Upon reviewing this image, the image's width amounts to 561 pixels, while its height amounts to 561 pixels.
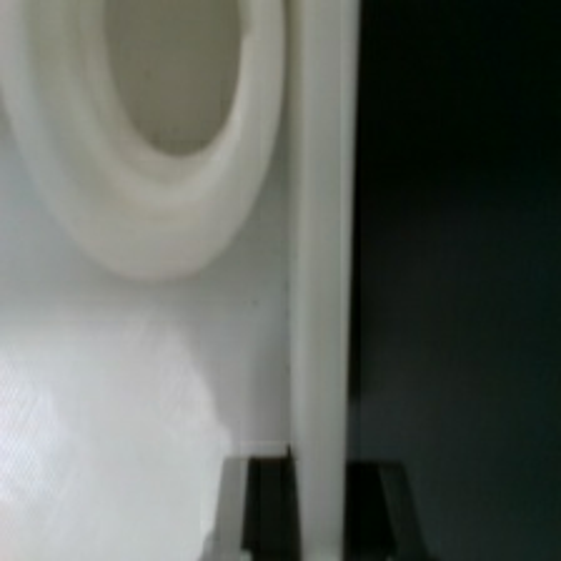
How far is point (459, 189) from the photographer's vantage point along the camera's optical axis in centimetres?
11.1

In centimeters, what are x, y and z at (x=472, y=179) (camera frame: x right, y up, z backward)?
(5.2, 1.5, -11.1)

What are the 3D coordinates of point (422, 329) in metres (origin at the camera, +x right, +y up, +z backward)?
(0.041, -0.009, -0.118)

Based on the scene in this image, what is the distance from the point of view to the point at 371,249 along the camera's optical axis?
4.44 inches

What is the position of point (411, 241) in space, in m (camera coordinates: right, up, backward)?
(0.036, 0.006, -0.113)

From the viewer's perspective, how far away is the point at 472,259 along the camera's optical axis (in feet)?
0.377

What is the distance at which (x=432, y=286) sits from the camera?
0.115 meters

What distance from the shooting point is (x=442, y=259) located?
0.375 feet

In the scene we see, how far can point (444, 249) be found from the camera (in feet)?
0.373

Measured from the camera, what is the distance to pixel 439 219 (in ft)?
0.368

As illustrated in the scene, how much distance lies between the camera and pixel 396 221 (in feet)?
0.367

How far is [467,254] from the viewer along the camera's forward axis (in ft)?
0.375
